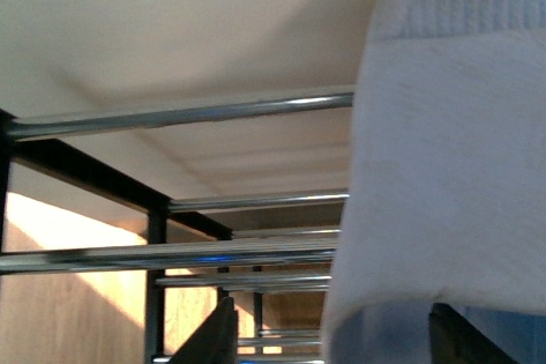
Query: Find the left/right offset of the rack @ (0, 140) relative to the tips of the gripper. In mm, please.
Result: left: 136 mm
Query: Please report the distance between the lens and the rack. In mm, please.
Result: 198 mm
